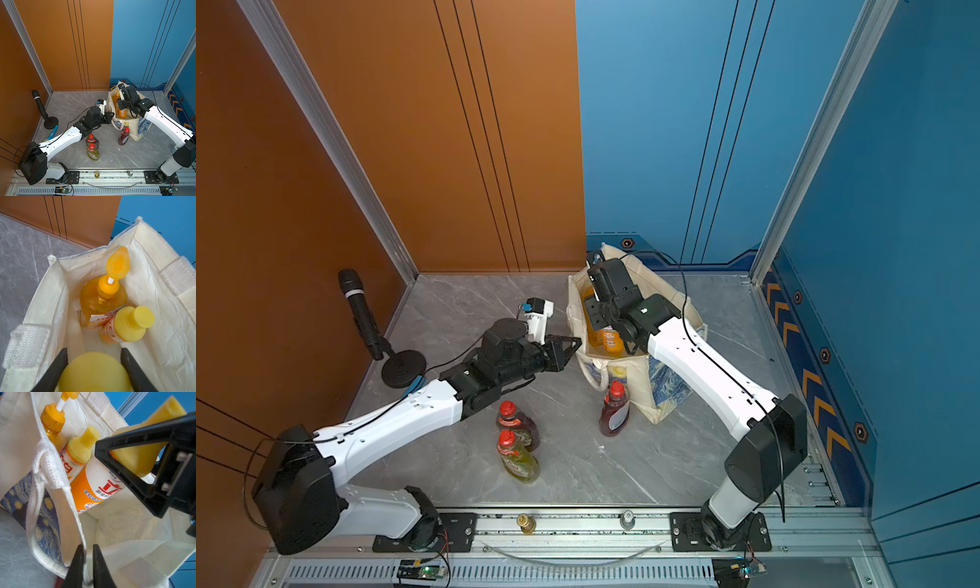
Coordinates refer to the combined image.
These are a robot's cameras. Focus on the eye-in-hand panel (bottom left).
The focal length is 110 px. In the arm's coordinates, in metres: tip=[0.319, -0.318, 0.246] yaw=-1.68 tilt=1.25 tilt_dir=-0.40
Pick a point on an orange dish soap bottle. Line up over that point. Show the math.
Orange dish soap bottle: at (105, 479)
Where the gripper would land: (18, 569)
Offset right in the picture ≈ 0.014 m
Offset up in the picture ≈ 0.074 m
Picture right, in the arm's axes = (cos(yaw), sin(yaw)) = (cos(-1.68), sin(-1.68)) = (-0.109, -0.994)
Picture up, in the arm's axes = (-sin(yaw), cos(yaw)) = (0.994, -0.109)
Move = offset right × picture right + offset up × picture up = 0.014 × (-0.109, -0.994) + 0.074 × (0.994, -0.109) = (0.072, -0.022) m
New position = tip + move = (0.319, -0.318) + (0.072, -0.022) = (0.391, -0.340) m
Length of the move = √(0.072² + (-0.022)²) = 0.075 m
Already lined up (within 0.02 m)? 0.075 ≥ 0.02, so no
